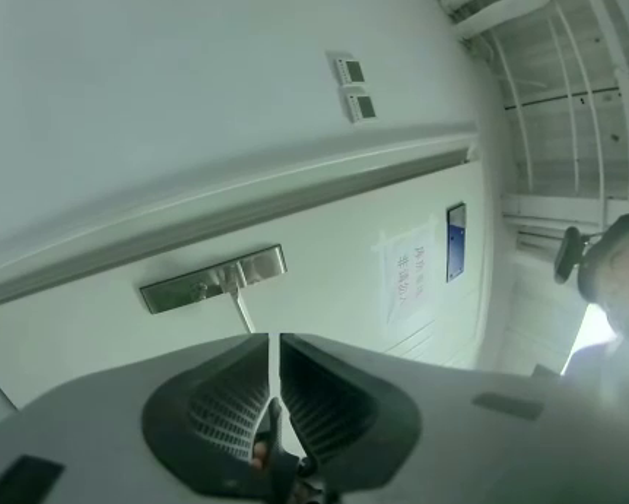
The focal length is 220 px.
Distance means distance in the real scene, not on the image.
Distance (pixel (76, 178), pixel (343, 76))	75.8cm
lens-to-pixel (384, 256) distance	66.6cm
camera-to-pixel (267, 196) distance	48.6cm
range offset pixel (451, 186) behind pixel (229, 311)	22.3cm
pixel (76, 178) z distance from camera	31.1cm
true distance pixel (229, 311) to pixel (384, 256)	46.5cm
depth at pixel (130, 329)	42.5cm
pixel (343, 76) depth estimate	51.5cm
